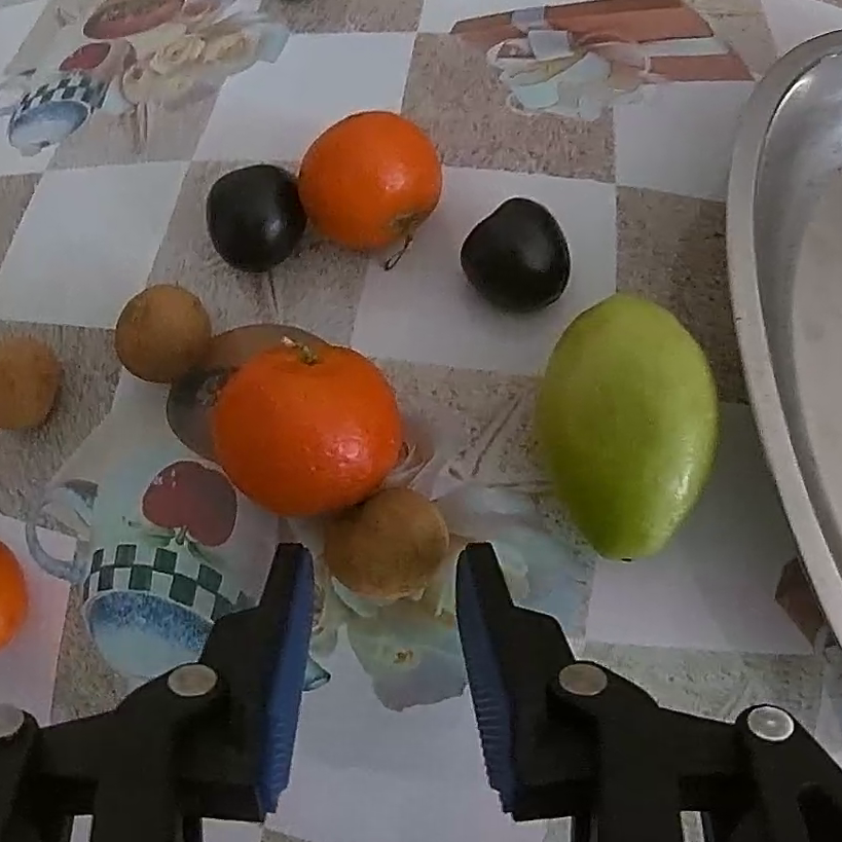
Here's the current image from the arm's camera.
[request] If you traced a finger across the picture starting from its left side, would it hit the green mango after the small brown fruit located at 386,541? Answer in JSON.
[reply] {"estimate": "yes"}
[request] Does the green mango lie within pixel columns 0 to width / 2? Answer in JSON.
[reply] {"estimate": "no"}
